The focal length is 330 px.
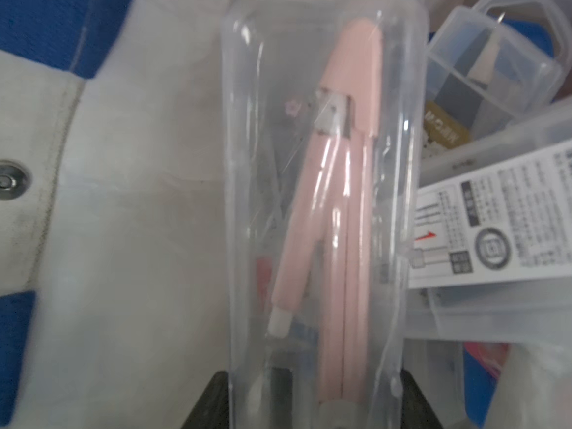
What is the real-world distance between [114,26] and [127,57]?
11 millimetres

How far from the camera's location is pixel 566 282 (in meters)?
0.06

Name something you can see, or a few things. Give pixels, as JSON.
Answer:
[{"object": "pink compass", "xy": [321, 192]}]

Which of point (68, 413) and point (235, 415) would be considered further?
point (68, 413)

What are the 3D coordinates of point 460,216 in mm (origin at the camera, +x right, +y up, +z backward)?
(44, -1, -79)

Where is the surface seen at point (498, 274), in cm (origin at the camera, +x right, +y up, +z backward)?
(4.9, -1.3, -7.3)

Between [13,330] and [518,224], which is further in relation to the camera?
[13,330]

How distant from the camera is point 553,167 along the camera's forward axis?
0.205 feet

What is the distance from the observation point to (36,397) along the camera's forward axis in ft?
0.40

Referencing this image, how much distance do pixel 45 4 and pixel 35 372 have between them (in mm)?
109

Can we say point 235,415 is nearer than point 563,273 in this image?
No

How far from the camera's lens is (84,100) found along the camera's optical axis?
112mm

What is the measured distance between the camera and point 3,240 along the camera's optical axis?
12.8 cm

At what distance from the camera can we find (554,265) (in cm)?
6.3

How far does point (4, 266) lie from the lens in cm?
12.7

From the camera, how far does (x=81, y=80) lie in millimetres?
106

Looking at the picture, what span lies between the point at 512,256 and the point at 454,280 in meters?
0.01

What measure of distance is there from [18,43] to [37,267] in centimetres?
7.6
